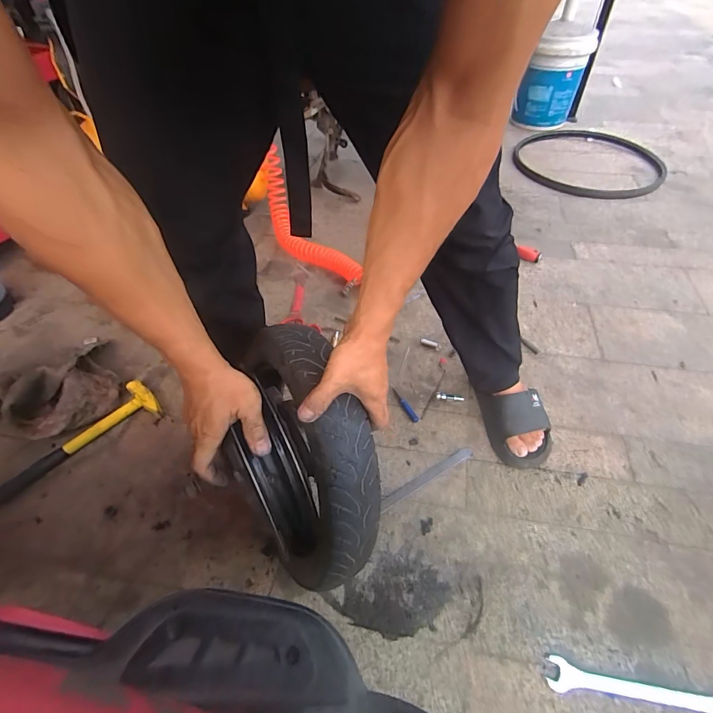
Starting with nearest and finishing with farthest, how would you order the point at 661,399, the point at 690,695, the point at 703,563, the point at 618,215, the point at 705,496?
the point at 690,695, the point at 703,563, the point at 705,496, the point at 661,399, the point at 618,215

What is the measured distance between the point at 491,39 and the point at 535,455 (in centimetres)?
62.9

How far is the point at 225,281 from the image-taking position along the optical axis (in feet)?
1.779

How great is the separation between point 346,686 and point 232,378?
0.280 metres

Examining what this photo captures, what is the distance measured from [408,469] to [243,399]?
0.410 meters

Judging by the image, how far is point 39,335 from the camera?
983mm

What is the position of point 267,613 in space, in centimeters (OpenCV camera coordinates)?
(-7.1, 20.7, 29.9)

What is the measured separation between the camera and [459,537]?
616mm

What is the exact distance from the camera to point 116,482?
0.722 metres

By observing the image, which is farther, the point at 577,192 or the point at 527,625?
the point at 577,192

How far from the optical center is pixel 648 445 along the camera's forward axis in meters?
0.701

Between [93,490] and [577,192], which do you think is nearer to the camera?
[93,490]

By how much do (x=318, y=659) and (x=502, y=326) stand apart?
1.760ft

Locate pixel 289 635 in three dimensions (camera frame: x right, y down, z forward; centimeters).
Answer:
(-5.1, 21.6, 28.6)

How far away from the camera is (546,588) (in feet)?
1.833

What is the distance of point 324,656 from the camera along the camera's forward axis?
0.274 metres

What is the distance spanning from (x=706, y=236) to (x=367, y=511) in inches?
51.52

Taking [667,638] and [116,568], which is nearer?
[667,638]

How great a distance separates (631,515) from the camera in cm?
62.1

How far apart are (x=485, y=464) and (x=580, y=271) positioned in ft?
2.193

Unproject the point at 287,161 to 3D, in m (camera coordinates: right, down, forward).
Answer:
(-0.083, -0.238, 0.486)

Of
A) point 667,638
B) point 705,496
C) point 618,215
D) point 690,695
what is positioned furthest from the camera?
point 618,215

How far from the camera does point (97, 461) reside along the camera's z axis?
2.464 feet
